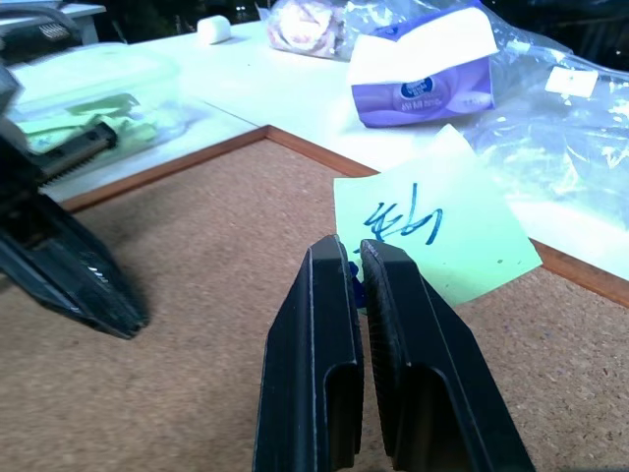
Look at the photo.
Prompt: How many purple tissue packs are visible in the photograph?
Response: One purple pack.

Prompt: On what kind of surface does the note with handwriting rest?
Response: A brown cork board.

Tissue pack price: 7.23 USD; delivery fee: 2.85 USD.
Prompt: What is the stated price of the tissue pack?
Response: The stated price of the tissue pack is 7.23 USD.

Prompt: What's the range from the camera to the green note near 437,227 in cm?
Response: 11.3

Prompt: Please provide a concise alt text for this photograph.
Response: Black gripper jaws are positioned in front of a pale green note with blue handwriting, with packaging in the background.

